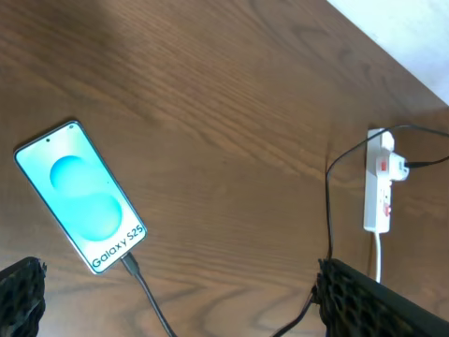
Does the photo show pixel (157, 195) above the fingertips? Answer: yes
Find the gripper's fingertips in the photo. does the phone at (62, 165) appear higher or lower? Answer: higher
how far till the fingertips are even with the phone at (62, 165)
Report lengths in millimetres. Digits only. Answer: 194
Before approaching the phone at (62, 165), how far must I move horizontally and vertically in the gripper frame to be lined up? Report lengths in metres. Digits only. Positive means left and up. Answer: 0.114, -0.054
